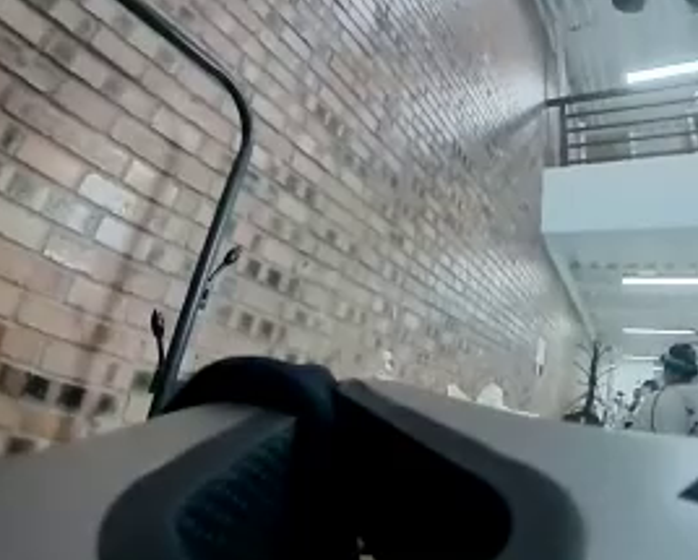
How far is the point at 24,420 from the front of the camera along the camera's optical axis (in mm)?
587

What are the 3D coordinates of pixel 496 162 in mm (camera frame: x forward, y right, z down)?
(2354, 950, -715)

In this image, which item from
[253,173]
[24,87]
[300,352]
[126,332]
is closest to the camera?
[24,87]

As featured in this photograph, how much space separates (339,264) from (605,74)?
559.7 cm

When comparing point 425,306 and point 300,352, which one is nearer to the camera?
point 300,352

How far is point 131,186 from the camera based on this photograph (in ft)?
2.256

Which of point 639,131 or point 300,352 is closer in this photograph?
point 300,352

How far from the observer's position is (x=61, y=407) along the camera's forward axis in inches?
25.09

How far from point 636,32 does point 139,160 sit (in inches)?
228.32

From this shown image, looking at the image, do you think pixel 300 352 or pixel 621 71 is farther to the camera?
pixel 621 71

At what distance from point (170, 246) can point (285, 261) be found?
1.072 feet

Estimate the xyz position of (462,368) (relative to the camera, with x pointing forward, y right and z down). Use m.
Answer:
(2.074, 0.585, 0.473)

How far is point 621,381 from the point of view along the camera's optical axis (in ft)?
18.081

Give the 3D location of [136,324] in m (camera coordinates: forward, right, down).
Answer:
(0.739, -0.416, 0.103)

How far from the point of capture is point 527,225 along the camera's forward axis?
9.892ft

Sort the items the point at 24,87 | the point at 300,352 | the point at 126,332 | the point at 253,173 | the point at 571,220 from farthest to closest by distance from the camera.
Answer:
the point at 571,220
the point at 300,352
the point at 253,173
the point at 126,332
the point at 24,87

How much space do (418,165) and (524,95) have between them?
7.205 ft

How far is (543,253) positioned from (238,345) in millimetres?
3363

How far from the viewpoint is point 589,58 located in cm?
437.9

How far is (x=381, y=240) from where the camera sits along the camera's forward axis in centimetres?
138.2

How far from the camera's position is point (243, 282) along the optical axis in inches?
36.74

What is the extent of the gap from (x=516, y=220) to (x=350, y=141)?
2.001 meters

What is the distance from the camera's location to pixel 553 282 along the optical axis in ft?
13.228
